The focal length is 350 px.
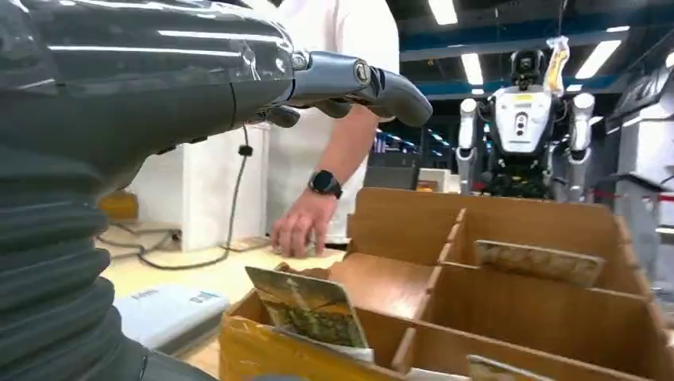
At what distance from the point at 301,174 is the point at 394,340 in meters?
0.575

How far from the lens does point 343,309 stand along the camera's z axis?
13.6cm

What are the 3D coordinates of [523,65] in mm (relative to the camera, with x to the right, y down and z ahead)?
(1074, -732, 1962)

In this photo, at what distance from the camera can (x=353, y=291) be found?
25.3 centimetres

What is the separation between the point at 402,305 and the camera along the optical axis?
237 millimetres

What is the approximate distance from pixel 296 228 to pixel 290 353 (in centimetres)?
36.5

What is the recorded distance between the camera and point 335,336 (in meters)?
0.152

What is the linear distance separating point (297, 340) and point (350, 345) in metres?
0.027

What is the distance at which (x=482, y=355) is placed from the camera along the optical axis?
0.154 meters

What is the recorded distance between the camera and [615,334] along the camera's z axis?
163mm

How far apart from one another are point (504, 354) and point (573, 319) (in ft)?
0.172

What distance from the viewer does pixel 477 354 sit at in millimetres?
155

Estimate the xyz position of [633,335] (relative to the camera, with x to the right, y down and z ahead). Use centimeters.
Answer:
(13.9, 6.7, 16.0)

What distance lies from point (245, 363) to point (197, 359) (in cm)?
10.2

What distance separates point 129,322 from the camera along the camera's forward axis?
257 mm

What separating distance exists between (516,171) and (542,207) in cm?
194.2

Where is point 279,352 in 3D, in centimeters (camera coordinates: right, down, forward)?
(-2.8, 7.8, 16.7)

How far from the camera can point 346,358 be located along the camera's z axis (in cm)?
15.1
